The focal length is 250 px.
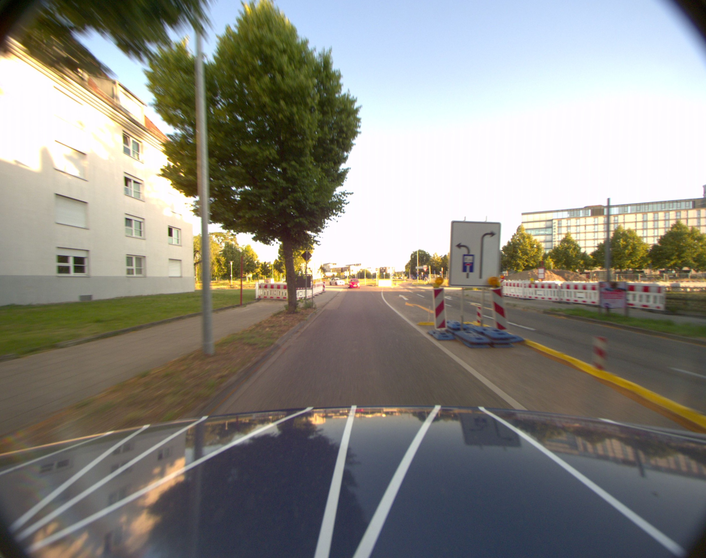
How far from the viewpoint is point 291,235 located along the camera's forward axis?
9351mm

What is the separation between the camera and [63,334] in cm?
660

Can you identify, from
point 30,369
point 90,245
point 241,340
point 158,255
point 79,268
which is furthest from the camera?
point 158,255

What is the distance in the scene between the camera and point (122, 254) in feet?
52.6

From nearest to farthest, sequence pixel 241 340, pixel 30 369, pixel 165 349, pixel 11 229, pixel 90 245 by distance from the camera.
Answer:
pixel 30 369 → pixel 165 349 → pixel 241 340 → pixel 11 229 → pixel 90 245

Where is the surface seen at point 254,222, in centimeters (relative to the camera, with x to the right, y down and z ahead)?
(-392, -231, 975)

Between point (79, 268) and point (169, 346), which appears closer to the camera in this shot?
point (169, 346)

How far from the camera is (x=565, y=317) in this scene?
30.7 feet

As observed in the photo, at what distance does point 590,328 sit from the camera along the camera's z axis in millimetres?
7880

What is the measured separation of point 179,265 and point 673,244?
297 ft

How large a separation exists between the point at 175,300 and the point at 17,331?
8681 mm

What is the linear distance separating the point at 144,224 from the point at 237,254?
40680 mm

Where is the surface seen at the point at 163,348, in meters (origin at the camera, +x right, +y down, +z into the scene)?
(-4.40, 1.53, 5.70)

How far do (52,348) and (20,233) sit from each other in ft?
36.3

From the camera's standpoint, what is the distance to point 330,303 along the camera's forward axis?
16.7 metres

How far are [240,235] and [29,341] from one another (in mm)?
5823

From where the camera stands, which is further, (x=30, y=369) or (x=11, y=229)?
(x=11, y=229)

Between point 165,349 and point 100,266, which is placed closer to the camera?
point 165,349

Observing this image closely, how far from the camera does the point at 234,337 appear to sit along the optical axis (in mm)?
6832

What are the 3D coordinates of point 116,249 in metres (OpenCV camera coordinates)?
(-15.01, -2.00, 15.62)

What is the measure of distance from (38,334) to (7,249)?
830cm

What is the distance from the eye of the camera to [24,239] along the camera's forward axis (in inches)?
445

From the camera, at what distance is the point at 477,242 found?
5885mm
